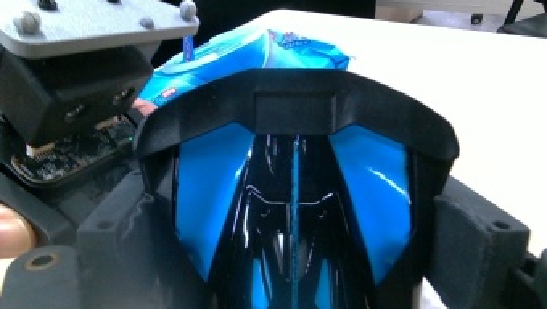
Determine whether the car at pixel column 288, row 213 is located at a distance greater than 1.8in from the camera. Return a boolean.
true
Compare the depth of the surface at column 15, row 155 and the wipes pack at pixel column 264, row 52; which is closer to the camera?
the surface at column 15, row 155
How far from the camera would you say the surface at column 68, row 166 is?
11.9cm
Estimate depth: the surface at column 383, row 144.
8.0cm
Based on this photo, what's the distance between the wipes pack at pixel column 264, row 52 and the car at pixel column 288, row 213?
25.1cm
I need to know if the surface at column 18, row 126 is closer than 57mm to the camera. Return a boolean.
false
